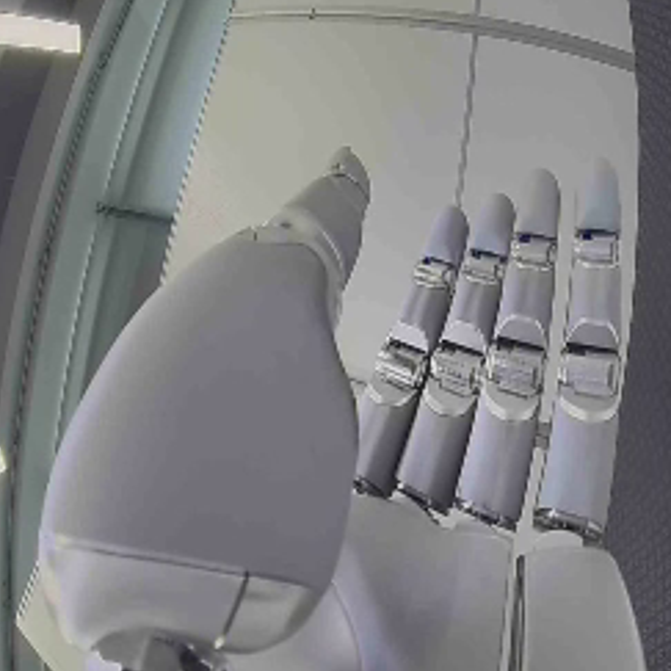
What depth would a depth sensor at the camera report for the point at (225,194)?
A. 2.01 m
B. 1.21 m
Answer: B. 1.21 m
In this picture, how far from the camera is the point at (51,412)?
A. 0.42 m
B. 1.42 m
C. 0.77 m
D. 0.22 m
Answer: B. 1.42 m
Compute the depth of the point at (266,62) in camera coordinates.
A. 1.18 m
B. 0.56 m
C. 0.26 m
Answer: A. 1.18 m
Calculate the distance from the point at (225,194) to the point at (51,412).
A. 1.17 m
B. 0.55 m
C. 2.48 m
Answer: A. 1.17 m
Please tell me the depth of the point at (1,528) as seen from the camera.
A. 0.75 m
B. 1.27 m
Answer: B. 1.27 m
Along the viewing direction, how far away is the point at (178,114)?
A. 1.01 m
B. 0.69 m
C. 1.49 m
D. 2.21 m
Answer: C. 1.49 m
How distant is the point at (1,528) from the point at (81,368)?
A. 1.18 m
B. 0.77 m
C. 0.50 m
Answer: B. 0.77 m
